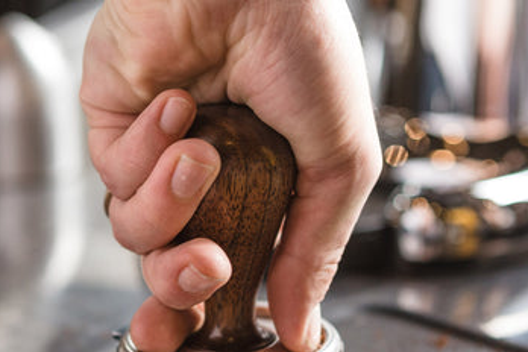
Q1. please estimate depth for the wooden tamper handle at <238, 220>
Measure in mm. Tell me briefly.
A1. The wooden tamper handle at <238, 220> sits 414 mm from the camera.

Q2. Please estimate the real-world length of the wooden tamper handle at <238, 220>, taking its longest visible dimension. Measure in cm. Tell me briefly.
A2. At its longest, the wooden tamper handle at <238, 220> measures roughly 7.5 cm.

